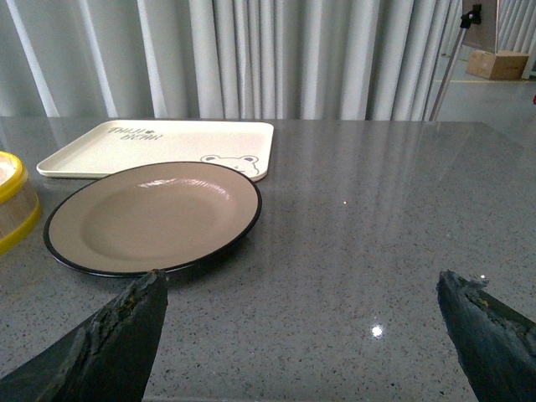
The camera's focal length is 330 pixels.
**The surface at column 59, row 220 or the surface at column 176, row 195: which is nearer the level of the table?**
The surface at column 176, row 195

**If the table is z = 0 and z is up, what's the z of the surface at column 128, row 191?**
About 1.4 in

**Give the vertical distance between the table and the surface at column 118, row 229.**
About 0.9 in

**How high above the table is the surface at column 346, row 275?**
About 0.0 in

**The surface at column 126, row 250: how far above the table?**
About 0.8 in

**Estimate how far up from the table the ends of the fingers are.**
About 6.4 in

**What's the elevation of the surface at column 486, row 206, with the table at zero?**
About 0.0 in

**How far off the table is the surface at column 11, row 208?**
About 1.6 in

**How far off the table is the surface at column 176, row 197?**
About 1.0 in

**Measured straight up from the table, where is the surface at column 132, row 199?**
About 1.0 in

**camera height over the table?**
About 9.2 in

